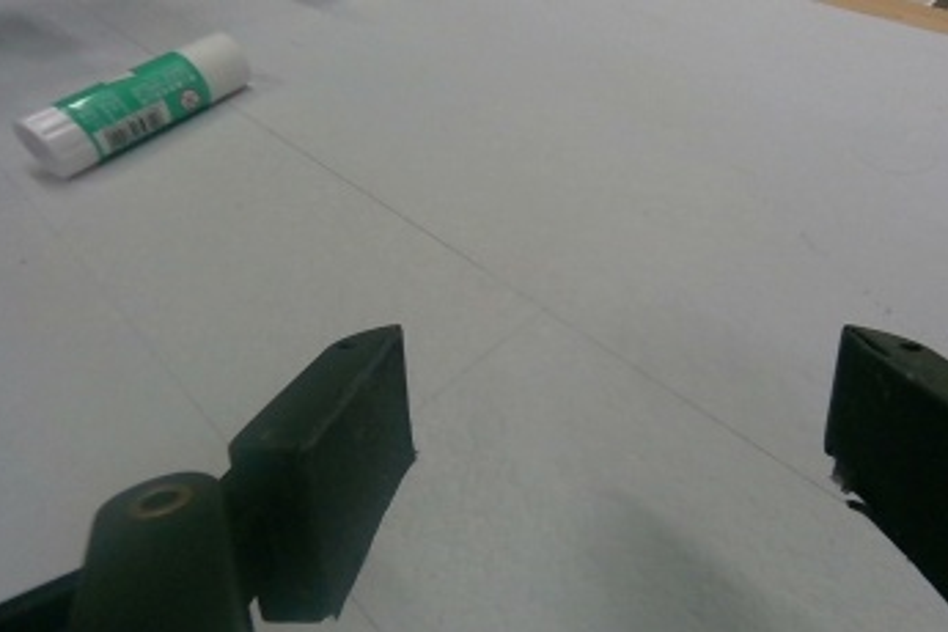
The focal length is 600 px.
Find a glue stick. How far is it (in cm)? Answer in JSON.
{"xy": [130, 105], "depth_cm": 24.8}
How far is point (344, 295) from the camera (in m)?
0.197
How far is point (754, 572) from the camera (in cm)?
13.6
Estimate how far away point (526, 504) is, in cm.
14.7
